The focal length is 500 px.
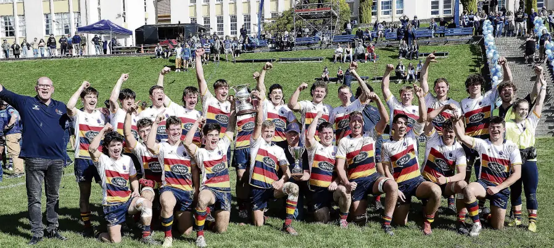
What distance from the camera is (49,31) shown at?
49.2m

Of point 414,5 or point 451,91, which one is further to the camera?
point 414,5

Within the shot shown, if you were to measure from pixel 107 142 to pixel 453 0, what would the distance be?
1803 inches

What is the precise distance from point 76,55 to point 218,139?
32.0 m

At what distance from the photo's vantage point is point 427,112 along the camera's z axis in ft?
25.0

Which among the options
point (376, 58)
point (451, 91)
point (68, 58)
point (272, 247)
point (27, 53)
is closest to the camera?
point (272, 247)

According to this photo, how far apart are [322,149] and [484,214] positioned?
8.38ft

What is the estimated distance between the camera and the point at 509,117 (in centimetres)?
737

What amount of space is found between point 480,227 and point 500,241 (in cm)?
36

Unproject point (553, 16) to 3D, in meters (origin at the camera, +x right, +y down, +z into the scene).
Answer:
(16.52, -6.46, 29.89)

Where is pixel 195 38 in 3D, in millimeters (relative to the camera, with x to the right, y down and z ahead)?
(-5493, -5806, 33812)

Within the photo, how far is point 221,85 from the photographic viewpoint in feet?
26.4

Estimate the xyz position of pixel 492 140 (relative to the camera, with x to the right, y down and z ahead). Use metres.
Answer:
(2.99, 0.22, 6.93)

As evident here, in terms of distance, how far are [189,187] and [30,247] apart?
2074 mm

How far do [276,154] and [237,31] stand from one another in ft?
149

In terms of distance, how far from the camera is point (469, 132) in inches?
306

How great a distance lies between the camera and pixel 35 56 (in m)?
40.1

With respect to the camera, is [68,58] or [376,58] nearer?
[376,58]

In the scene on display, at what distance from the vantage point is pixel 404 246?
20.2 feet

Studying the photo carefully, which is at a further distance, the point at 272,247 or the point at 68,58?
the point at 68,58

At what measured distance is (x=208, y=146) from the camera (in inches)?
266

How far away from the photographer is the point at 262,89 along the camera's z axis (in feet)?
26.0

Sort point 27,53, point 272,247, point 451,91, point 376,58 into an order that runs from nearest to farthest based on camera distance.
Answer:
1. point 272,247
2. point 451,91
3. point 376,58
4. point 27,53
